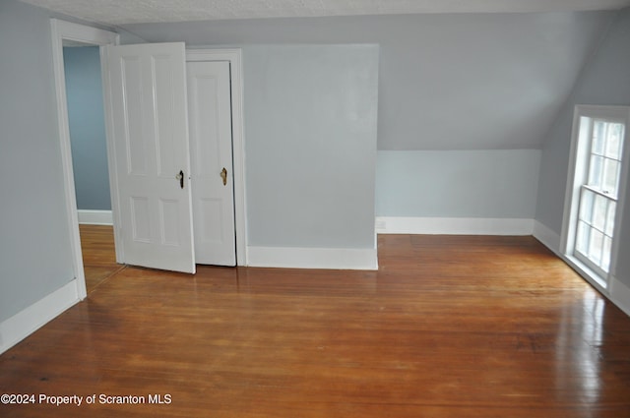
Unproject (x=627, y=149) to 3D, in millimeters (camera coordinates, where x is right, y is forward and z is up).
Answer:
(2488, 4133, 470)

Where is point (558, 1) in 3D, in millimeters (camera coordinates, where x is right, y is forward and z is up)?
(1765, 3762, 1505)

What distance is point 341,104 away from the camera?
16.0ft

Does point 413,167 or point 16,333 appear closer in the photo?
point 16,333

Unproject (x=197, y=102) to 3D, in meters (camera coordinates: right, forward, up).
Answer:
(-1.12, 4.95, 1.01)

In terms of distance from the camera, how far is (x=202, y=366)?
132 inches

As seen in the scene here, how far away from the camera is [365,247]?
511 centimetres

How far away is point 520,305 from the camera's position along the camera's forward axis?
13.9 feet

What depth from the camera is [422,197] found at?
631cm

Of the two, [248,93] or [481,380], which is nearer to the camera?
[481,380]

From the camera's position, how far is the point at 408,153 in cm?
623

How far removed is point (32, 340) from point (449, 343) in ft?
9.61

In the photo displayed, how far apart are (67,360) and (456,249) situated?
3998 mm

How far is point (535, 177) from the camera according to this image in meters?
6.15

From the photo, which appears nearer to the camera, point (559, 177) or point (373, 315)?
point (373, 315)

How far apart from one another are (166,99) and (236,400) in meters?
2.81

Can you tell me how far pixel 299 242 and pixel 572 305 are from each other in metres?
2.49

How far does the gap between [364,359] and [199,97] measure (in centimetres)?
292

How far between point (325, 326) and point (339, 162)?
1726 millimetres

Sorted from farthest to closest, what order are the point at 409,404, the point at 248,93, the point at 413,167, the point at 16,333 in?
the point at 413,167, the point at 248,93, the point at 16,333, the point at 409,404

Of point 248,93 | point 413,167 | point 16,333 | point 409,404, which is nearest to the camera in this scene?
point 409,404

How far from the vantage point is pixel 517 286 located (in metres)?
4.66

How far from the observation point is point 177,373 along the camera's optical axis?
10.7 feet
